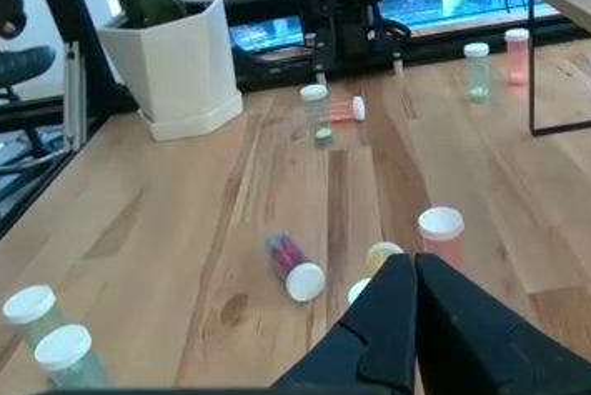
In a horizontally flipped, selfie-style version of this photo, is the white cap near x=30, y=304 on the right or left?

Right

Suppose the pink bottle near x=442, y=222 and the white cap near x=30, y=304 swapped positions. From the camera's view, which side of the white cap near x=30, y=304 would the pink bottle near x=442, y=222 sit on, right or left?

Left

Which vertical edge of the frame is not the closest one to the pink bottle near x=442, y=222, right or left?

Left

